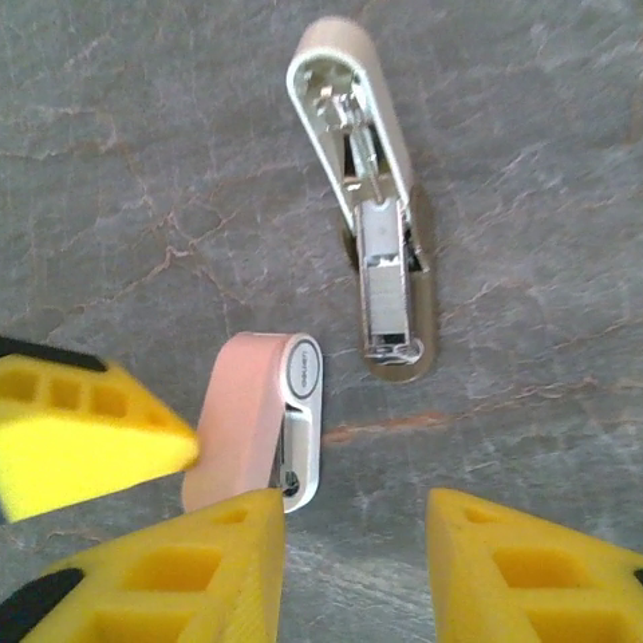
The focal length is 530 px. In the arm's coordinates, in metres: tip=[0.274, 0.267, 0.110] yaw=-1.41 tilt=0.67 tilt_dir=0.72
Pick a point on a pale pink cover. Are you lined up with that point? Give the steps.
Pale pink cover: at (244, 405)
Where the gripper would land if lowered straight down: (460, 445)
Error right in the picture ≈ -0.061 m
Error up in the picture ≈ 0.015 m
Picture right, in the arm's axes = (cos(yaw), sin(yaw)) = (cos(-1.41), sin(-1.41)) = (0.160, -0.987)
Picture up, in the arm's axes = (-sin(yaw), cos(yaw)) = (0.987, 0.160)
Move = error right × picture right + error up × picture up = -0.061 × (0.160, -0.987) + 0.015 × (0.987, 0.160) = (0.005, 0.063) m
New position = tip + move = (0.274, 0.267) + (0.005, 0.063) = (0.279, 0.330) m
Length of the move = √(0.005² + 0.063²) = 0.063 m
Lined up (within 0.02 m)? 0.063 ≥ 0.02, so no
